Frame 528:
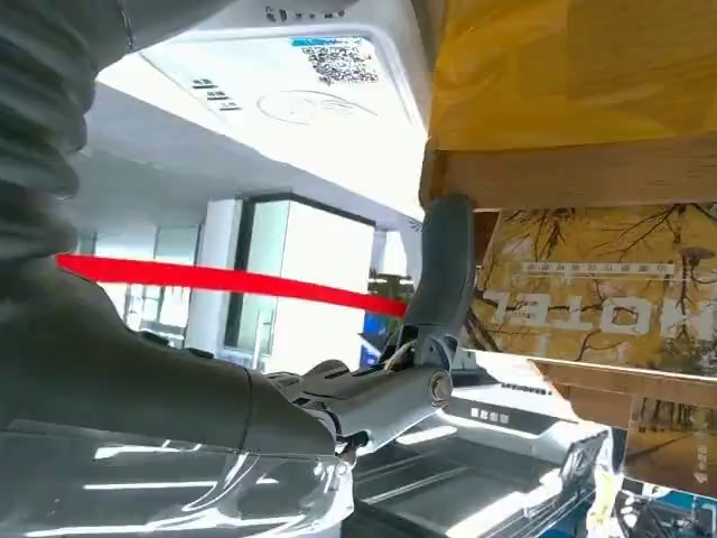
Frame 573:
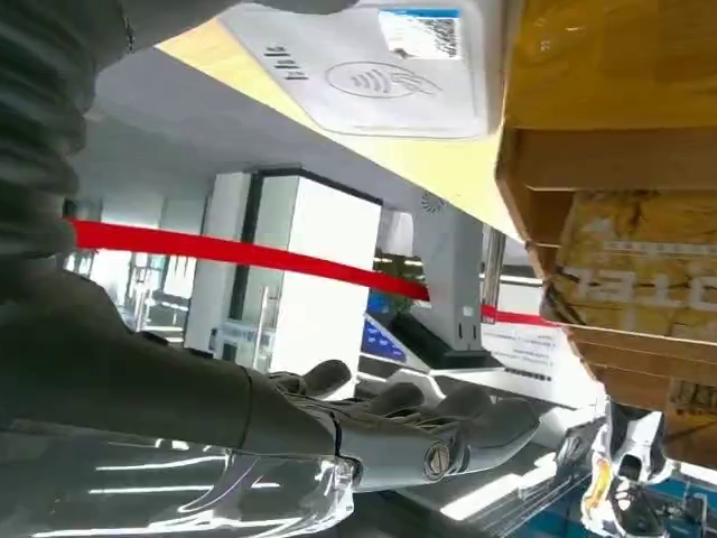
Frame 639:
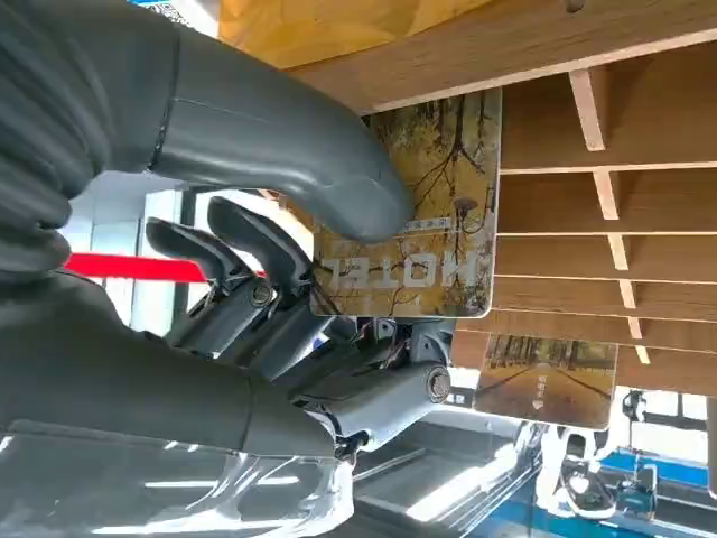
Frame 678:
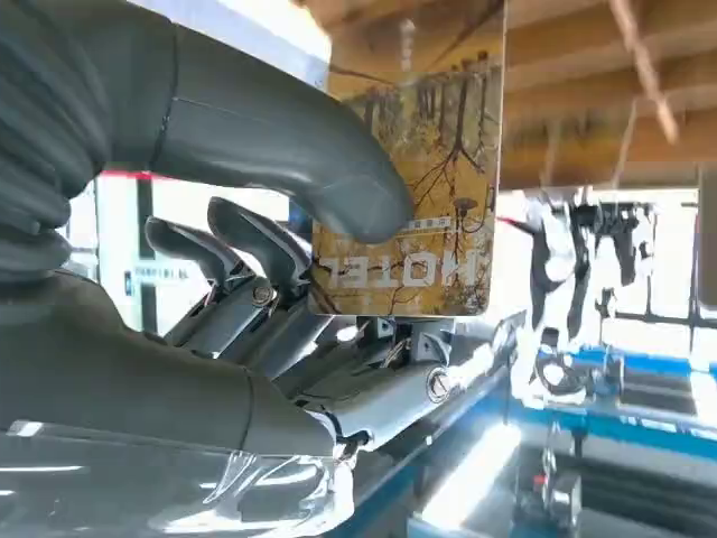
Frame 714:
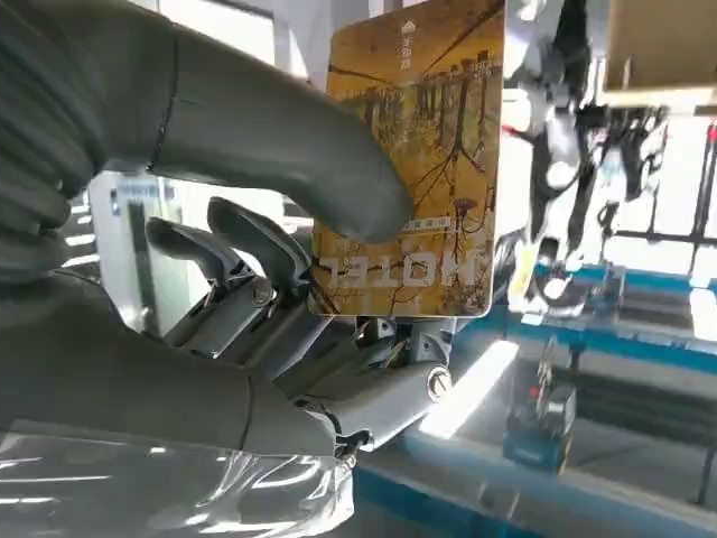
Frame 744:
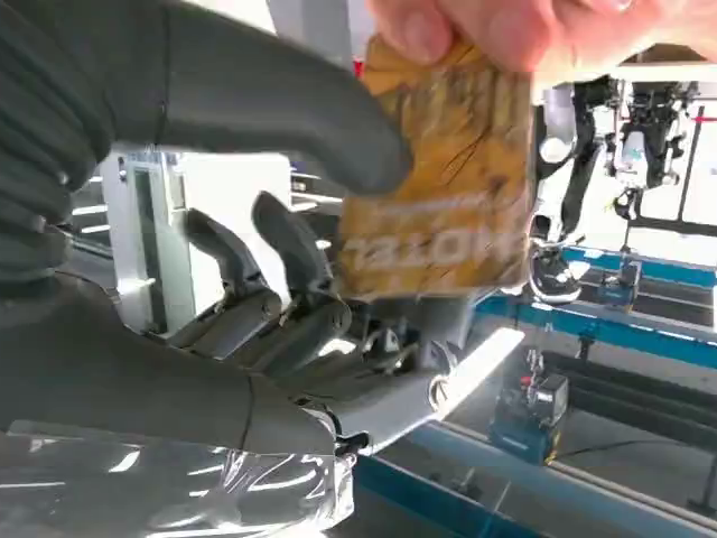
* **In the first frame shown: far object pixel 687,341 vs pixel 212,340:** Pixel 212,340.
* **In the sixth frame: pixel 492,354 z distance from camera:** 3266 mm.
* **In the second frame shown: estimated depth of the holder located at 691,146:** 106 mm.
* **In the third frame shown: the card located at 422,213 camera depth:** 111 mm.
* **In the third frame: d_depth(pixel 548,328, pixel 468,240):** 80 mm.
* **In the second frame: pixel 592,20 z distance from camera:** 120 mm.
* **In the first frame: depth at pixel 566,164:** 112 mm.
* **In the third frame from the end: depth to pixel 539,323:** 1879 mm.
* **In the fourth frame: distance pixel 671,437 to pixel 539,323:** 2623 mm.
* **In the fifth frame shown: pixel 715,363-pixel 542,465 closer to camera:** Pixel 542,465.
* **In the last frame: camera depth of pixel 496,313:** 4220 mm.
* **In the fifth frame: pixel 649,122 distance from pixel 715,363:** 1908 mm.
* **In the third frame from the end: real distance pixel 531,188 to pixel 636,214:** 4198 mm.
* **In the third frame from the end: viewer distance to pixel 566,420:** 3980 mm.
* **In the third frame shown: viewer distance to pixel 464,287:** 101 mm.
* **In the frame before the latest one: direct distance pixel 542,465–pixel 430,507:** 557 mm.
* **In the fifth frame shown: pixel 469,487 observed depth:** 2448 mm.
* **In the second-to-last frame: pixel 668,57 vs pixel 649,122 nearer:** Pixel 668,57.
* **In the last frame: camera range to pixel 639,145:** 3346 mm.
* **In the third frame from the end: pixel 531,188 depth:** 144 mm.
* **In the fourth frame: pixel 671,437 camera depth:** 3527 mm.
